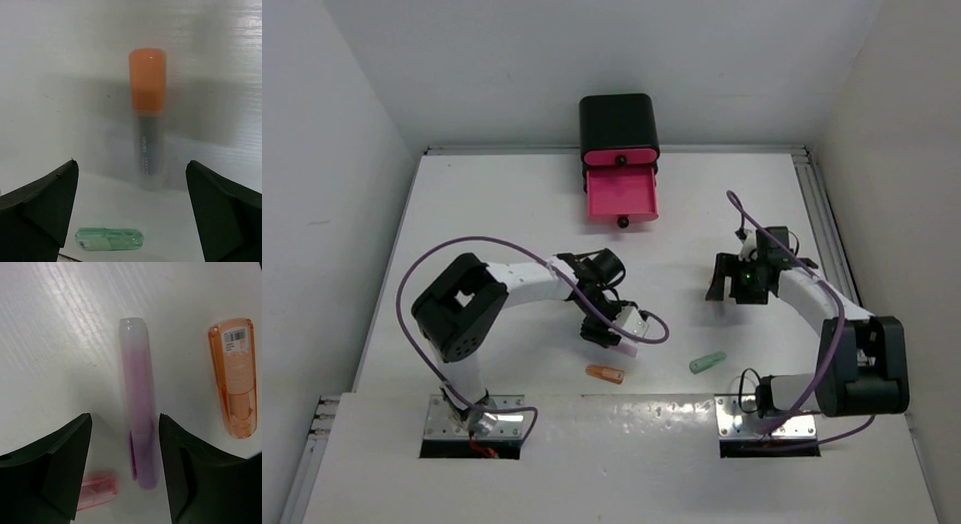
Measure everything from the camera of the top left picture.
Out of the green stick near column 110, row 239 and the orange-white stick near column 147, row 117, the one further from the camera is the green stick.
